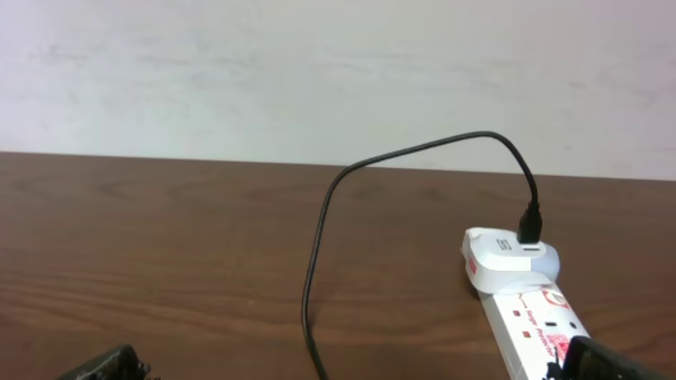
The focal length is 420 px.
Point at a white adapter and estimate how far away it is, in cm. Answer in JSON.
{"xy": [510, 267], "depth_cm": 32.8}
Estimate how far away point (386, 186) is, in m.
0.558
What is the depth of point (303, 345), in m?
0.318
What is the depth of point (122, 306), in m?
0.352
